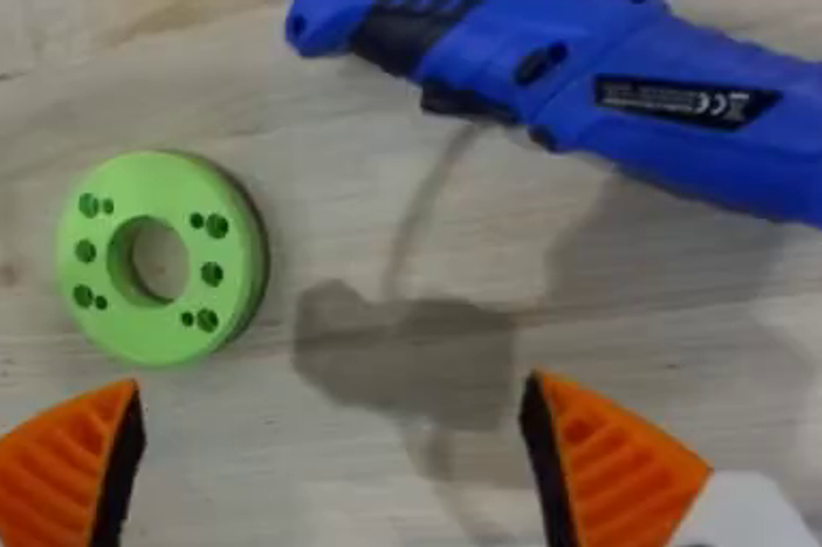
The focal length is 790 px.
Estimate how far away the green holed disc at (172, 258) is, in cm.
34.4
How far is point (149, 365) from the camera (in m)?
0.333
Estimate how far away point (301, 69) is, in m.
0.310
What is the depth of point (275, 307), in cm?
33.2
